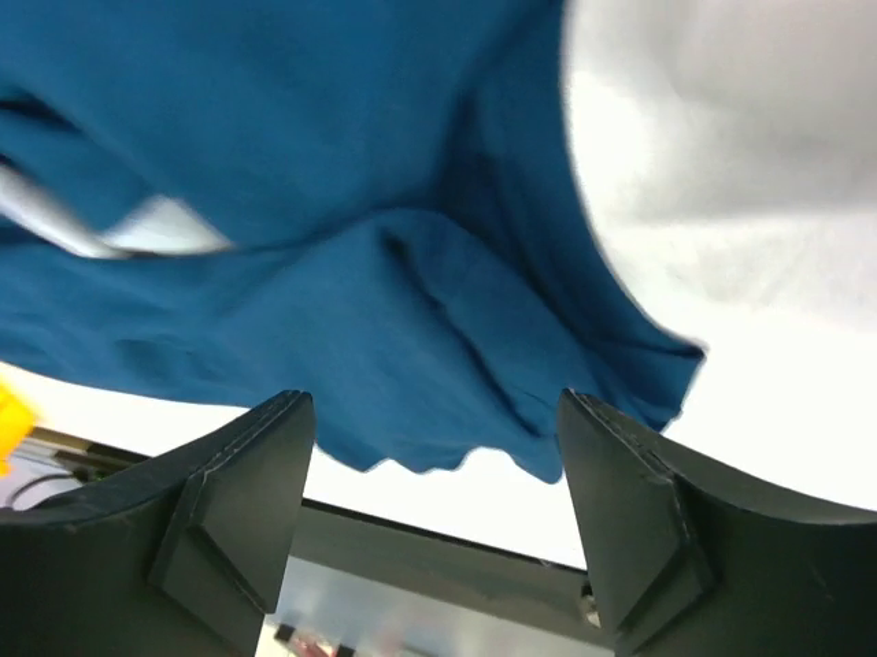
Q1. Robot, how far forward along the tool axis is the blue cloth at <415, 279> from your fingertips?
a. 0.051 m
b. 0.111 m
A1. a

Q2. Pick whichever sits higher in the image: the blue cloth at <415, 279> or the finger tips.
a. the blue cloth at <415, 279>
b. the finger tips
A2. a

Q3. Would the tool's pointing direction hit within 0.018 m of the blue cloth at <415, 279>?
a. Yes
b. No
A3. a

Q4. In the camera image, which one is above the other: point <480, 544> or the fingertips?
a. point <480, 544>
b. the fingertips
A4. b

